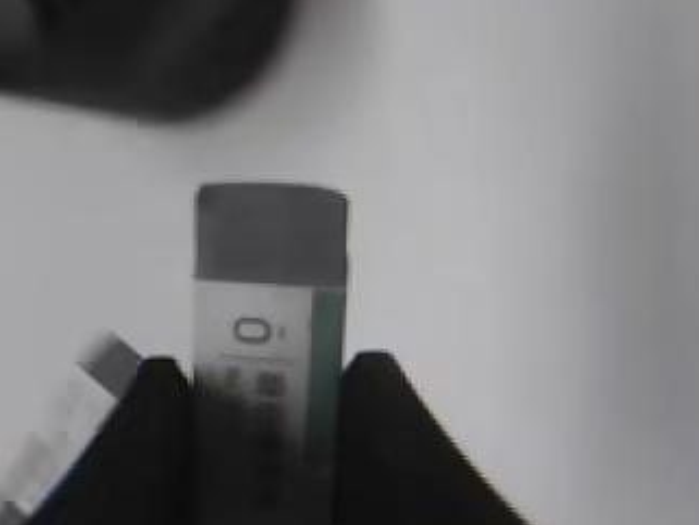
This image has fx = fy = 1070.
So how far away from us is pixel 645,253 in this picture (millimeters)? 270mm
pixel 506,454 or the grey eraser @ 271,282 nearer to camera the grey eraser @ 271,282
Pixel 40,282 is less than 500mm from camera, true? yes
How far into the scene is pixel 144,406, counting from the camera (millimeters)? 103mm
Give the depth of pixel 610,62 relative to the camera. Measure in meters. 0.267m
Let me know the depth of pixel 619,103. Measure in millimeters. 268mm
